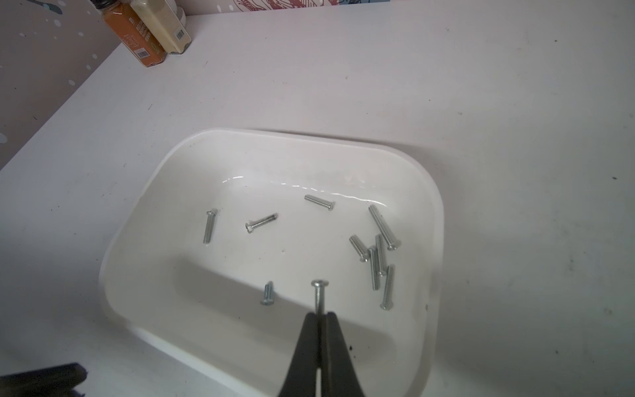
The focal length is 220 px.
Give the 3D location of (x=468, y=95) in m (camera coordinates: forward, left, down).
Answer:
(0.263, -0.179, -0.112)

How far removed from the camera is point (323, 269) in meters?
0.205

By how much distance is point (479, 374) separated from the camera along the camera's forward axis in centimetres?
15.8

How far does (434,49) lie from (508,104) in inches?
4.80

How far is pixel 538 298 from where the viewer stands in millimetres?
170

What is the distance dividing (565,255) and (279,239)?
243 millimetres

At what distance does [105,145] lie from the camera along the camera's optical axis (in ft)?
1.161

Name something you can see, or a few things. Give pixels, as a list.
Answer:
- held screw (320, 294)

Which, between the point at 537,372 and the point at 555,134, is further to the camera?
the point at 555,134

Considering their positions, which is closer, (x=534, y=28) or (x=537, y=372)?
(x=537, y=372)

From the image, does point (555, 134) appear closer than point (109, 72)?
Yes

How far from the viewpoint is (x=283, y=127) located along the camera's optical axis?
295 mm

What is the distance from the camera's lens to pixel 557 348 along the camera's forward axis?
0.156 m

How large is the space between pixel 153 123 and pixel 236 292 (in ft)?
0.994

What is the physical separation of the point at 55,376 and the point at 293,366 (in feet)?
0.422

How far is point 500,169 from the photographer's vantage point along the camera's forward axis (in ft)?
0.712

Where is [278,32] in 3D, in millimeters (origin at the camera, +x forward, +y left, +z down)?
(400, 69, -276)

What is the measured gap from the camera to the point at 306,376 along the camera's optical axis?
63mm
